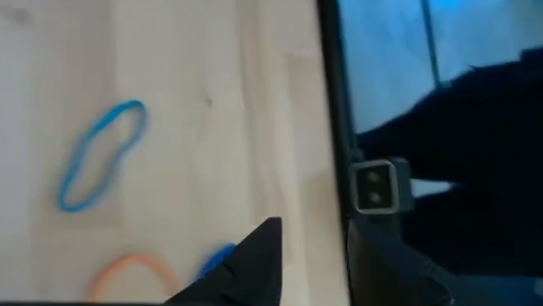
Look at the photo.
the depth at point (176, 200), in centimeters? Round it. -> approximately 24 centimeters
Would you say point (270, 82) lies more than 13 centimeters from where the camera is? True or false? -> true
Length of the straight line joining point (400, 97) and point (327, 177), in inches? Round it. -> approximately 63 inches
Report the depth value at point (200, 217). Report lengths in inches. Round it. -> approximately 10 inches
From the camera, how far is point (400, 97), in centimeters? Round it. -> approximately 177 centimeters
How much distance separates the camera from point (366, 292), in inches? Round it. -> approximately 3 inches
